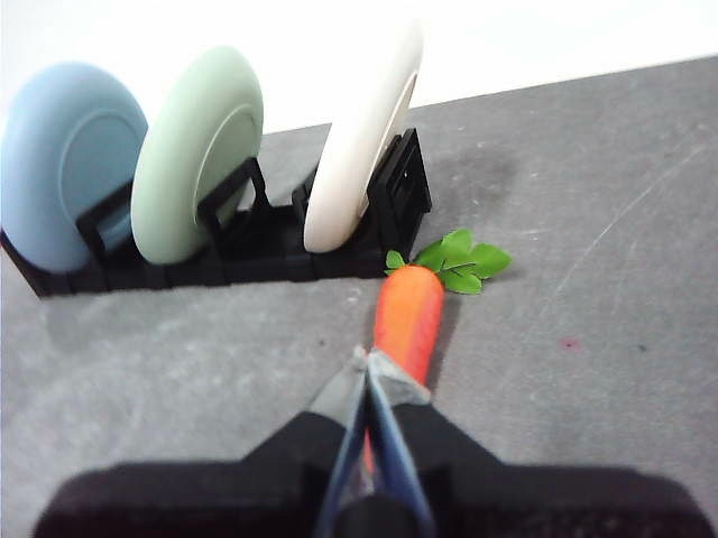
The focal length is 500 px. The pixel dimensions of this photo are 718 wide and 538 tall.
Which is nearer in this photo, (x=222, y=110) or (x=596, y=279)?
(x=596, y=279)

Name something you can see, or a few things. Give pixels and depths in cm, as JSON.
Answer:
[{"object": "carrot", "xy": [410, 317], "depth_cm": 30.0}]

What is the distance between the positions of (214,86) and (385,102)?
0.144 m

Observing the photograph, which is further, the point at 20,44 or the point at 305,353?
the point at 20,44

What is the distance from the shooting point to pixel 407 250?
0.412 m

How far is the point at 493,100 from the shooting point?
691mm

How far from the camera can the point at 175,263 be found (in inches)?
17.93

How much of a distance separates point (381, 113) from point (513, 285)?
0.147 m

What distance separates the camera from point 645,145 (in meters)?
0.471

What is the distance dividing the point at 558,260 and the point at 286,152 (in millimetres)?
474

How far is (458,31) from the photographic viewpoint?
0.681m

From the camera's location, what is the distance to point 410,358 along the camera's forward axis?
280 millimetres

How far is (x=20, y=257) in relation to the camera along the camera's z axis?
0.499m

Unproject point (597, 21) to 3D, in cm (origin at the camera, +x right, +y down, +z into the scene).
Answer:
(28.6, -30.7, 63.4)

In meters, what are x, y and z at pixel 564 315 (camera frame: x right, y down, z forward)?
(0.122, 0.030, 0.313)

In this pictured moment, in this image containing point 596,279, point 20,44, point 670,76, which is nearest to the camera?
point 596,279

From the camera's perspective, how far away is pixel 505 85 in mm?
705

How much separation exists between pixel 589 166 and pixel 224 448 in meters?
0.386
